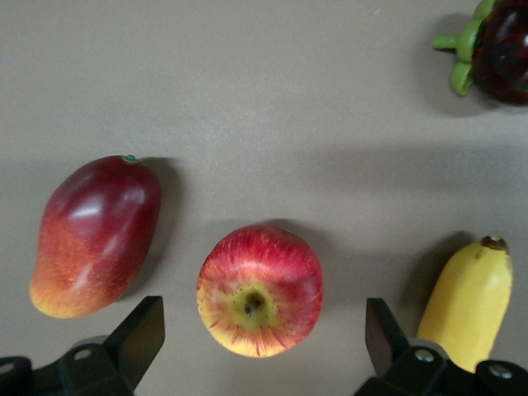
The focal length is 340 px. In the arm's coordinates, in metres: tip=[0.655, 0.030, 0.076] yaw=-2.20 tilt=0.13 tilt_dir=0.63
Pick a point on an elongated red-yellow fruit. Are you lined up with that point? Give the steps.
Elongated red-yellow fruit: pixel (94, 235)
Going straight down, the gripper lands at: (270, 303)
Gap right in the image: about -0.105 m
Gap up in the image: about 0.035 m
Image right, in the arm's axes = (cos(yaw), sin(yaw)) = (cos(-2.20), sin(-2.20)) = (-0.589, -0.808)
Image up, in the arm's axes = (-sin(yaw), cos(yaw)) = (0.808, -0.589)
Move = gap right * image right + gap up * image up = -0.105 * (-0.589, -0.808) + 0.035 * (0.808, -0.589) = (0.090, 0.064) m
Goal = tip + move = (0.655, 0.030) + (0.090, 0.064) = (0.745, 0.094) m
Length of the move = sqrt(0.090^2 + 0.064^2) = 0.110 m
Lined up (within 0.02 m)? 0.110 >= 0.02, so no
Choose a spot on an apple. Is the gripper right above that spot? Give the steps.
Apple: pixel (260, 291)
Going straight down, the gripper lands at: (270, 303)
Gap right in the image: about -0.005 m
Gap up in the image: about 0.007 m
Image right, in the arm's axes = (cos(yaw), sin(yaw)) = (cos(-2.20), sin(-2.20)) = (-0.589, -0.808)
Image up, in the arm's axes = (-sin(yaw), cos(yaw)) = (0.808, -0.589)
Move = gap right * image right + gap up * image up = -0.005 * (-0.589, -0.808) + 0.007 * (0.808, -0.589) = (0.009, 0.000) m
Goal = tip + move = (0.655, 0.030) + (0.009, 0.000) = (0.664, 0.030) m
Length of the move = sqrt(0.009^2 + 0.000^2) = 0.009 m
Lined up (within 0.02 m)? 0.009 < 0.02, so yes
